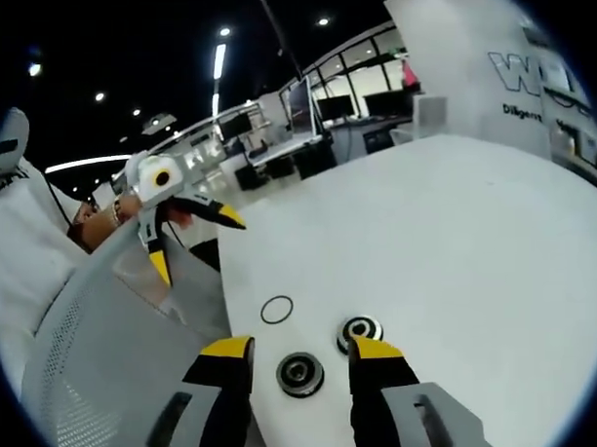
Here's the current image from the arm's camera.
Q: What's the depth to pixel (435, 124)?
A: 51.2 inches, roughly.
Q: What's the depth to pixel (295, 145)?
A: 27.3 inches, roughly.
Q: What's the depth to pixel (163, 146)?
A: 171.4 inches, roughly.
